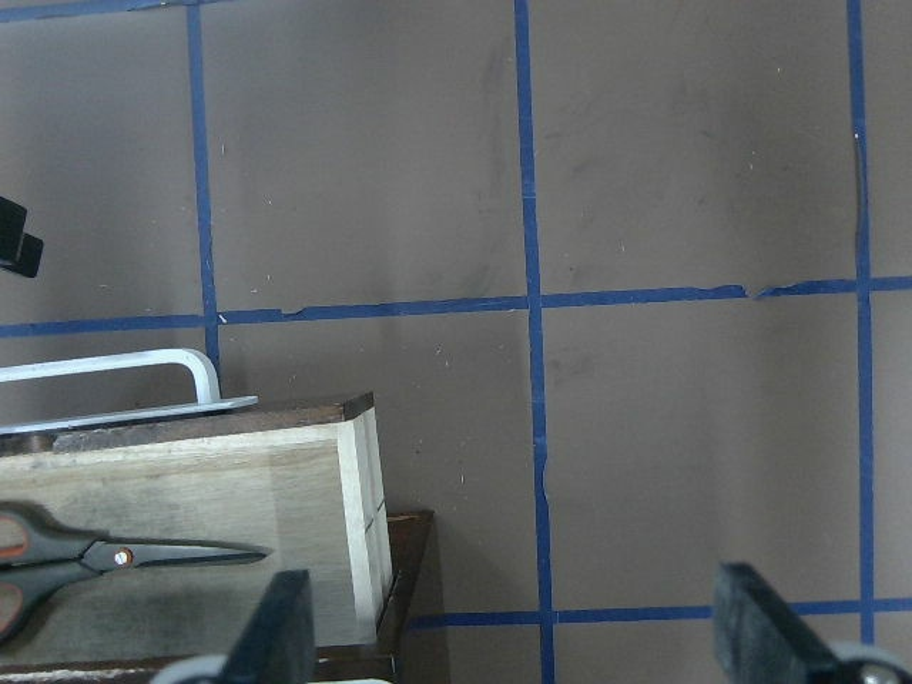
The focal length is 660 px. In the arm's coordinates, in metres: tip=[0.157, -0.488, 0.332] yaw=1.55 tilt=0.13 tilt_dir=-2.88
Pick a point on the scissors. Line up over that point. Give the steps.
Scissors: pixel (46, 556)
Where the gripper would land: (496, 428)
Offset right in the image ≈ -0.238 m
Offset up in the image ≈ -0.045 m
Image right, in the arm's axes = (cos(yaw), sin(yaw)) = (cos(1.55), sin(1.55)) = (0.021, 1.000)
Image up, in the arm's axes = (-sin(yaw), cos(yaw)) = (-1.000, 0.021)
Move = offset right · image right + offset up · image up = -0.238 · (0.021, 1.000) + (-0.045) · (-1.000, 0.021) = (0.040, -0.239) m
Goal = tip + move = (0.157, -0.488) + (0.040, -0.239) = (0.197, -0.727) m
Length of the move = √(0.040² + (-0.239)²) = 0.242 m
Lined up before the move (within 0.02 m)? 0.242 ≥ 0.02, so no
